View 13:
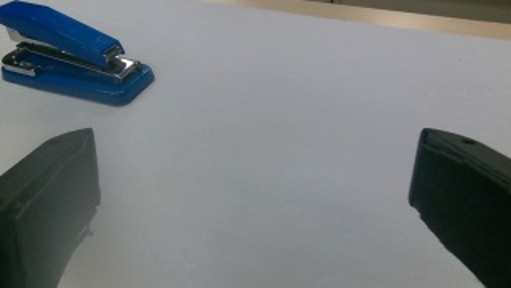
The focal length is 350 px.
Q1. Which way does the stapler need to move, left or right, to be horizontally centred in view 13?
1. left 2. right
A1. 2

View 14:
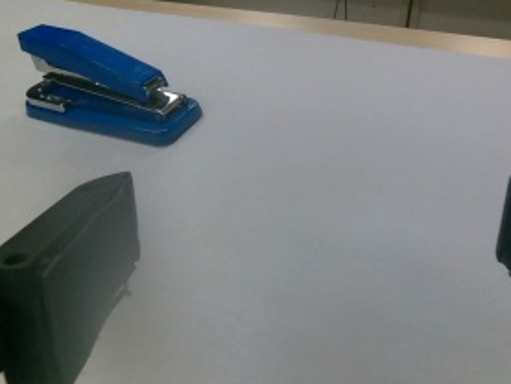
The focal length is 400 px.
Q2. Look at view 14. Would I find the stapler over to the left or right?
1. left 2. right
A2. 1

